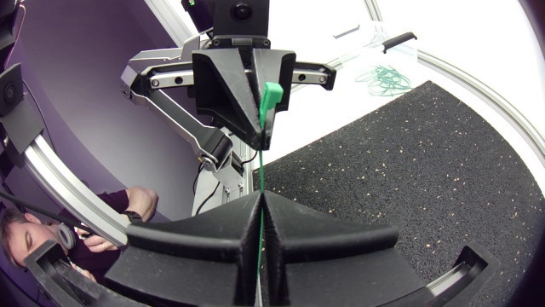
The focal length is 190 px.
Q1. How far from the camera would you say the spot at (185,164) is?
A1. 178.5 cm

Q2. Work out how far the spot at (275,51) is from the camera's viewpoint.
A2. 12.4 cm

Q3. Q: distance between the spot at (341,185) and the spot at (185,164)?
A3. 171.2 cm

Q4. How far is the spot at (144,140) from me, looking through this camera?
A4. 140.3 cm

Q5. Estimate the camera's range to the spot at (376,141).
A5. 37.4 cm

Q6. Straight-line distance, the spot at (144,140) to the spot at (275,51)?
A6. 163.4 cm

